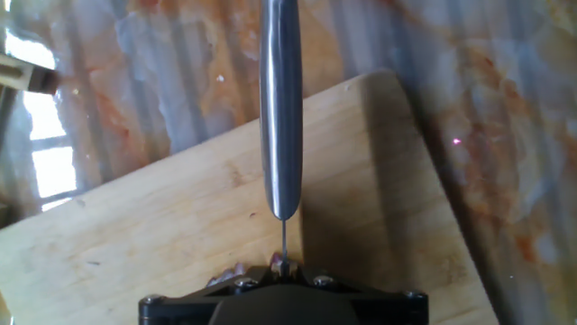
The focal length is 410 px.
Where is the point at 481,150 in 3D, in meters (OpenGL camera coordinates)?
(0.138, 0.006, -0.295)

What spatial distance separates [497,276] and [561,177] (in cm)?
8.4

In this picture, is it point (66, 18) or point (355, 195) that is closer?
point (355, 195)

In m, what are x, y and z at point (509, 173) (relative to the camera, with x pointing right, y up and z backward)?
(0.157, -0.011, -0.295)

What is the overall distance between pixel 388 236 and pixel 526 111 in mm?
133

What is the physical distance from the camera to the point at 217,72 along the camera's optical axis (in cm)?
30.7

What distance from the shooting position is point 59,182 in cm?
32.2

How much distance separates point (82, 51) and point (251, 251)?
7.86 inches

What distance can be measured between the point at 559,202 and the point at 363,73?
168 mm

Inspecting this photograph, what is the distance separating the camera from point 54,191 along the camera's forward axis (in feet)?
1.058

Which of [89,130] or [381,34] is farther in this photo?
[89,130]

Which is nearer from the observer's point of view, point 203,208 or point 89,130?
point 203,208

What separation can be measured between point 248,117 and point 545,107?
0.701ft

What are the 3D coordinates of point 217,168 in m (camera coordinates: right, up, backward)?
(-0.053, -0.007, -0.292)

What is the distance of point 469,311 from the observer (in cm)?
28.7

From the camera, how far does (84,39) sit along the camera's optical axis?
31.3 cm

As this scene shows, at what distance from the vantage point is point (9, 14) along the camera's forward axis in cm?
31.7

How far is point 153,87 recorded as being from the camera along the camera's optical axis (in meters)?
0.312

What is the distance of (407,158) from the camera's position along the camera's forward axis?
282mm

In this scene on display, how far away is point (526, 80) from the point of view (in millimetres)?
290

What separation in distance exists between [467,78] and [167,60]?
0.221 m
